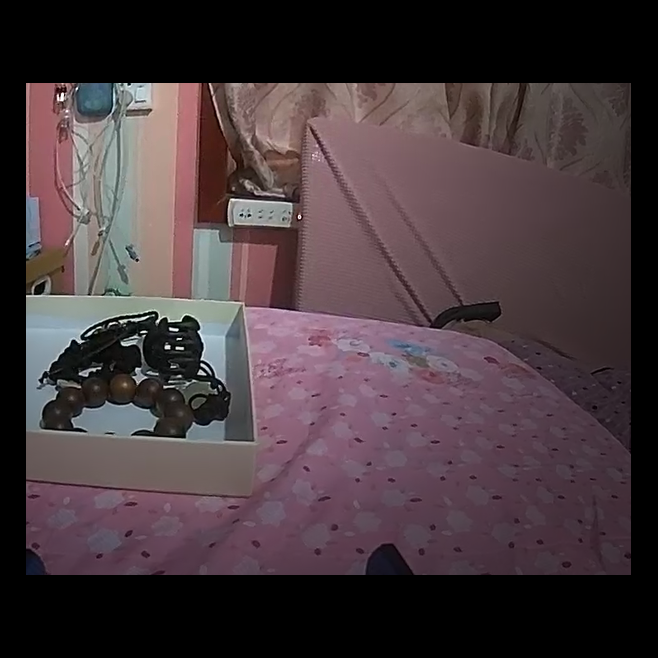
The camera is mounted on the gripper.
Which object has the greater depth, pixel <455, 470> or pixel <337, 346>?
pixel <337, 346>
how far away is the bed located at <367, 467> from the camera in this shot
approximately 291 millimetres
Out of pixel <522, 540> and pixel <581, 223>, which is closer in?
pixel <522, 540>
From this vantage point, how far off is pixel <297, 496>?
approximately 253 millimetres
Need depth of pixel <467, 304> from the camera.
approximately 1148 millimetres
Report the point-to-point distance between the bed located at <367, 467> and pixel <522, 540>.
approximately 102 millimetres
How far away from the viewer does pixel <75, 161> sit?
approximately 1034 millimetres
